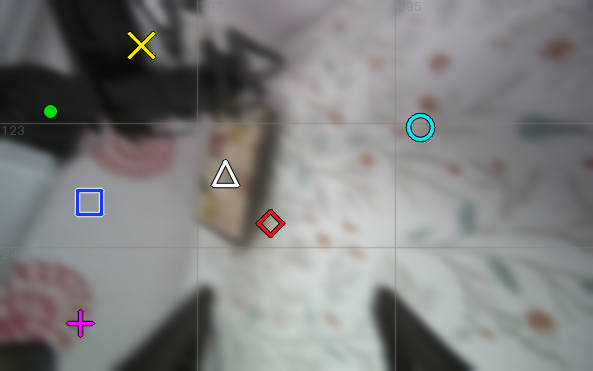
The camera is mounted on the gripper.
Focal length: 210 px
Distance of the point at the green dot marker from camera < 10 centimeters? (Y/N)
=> N
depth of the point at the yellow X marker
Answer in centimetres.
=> 21.5 centimeters
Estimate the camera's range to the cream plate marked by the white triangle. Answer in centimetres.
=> 40.8 centimeters
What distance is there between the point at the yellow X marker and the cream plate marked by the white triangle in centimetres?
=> 22.7 centimeters
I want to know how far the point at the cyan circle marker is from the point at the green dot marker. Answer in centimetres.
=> 32.4 centimeters
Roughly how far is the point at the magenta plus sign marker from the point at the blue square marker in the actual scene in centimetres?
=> 23.7 centimeters
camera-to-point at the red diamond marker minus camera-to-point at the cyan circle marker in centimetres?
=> 13.2 centimeters
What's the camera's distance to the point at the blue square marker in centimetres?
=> 44.2 centimeters
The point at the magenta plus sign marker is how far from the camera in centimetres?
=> 43.4 centimeters
